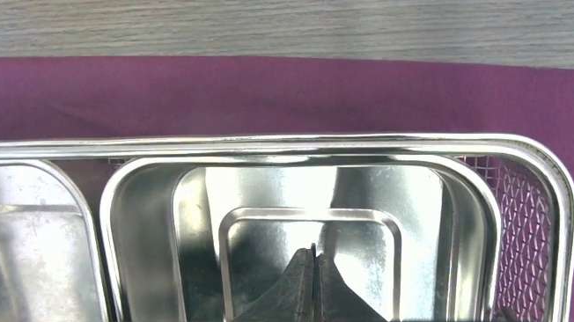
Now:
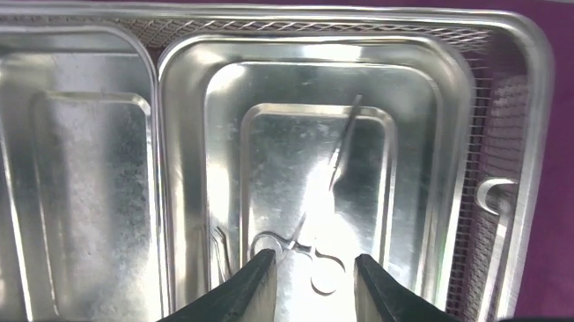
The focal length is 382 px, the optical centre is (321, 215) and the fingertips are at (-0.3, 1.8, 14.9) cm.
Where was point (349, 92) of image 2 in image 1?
[338, 197]
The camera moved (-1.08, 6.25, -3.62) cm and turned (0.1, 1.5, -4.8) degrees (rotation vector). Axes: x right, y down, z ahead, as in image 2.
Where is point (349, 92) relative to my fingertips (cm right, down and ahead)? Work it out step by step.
Same point in image 1: (338, 197)
Lens distortion: small
Corrected for the turn = (338, 197) rotated by (-0.1, -1.5, 4.8) degrees = (329, 199)
Disparity in y = 199 - 92 = 107 px
Pixels from centre = 199 - 215 = -16 px
Depth = (focal length * move down - pixels from centre * move ahead) / disparity = (382 * 6.25 - (-16) * (-3.62)) / 107 = (2387.5 - 57.92) / 107 = 2329.58 / 107 = 21.8 cm
Right of the camera = (x - centre x) * depth / focal length = (349 - 321) * 21.8 / 382 = 1.6 cm
Down from the camera = (y - centre y) * depth / focal length = (92 - 215) * 21.8 / 382 = -7.0 cm
Offset = (right, down, depth) - fingertips = (1.6, -7.0, 21.8) - (-0.3, 1.8, 14.9) = (1.9, -8.8, 6.9) cm
Is that point where the fingertips would close? no
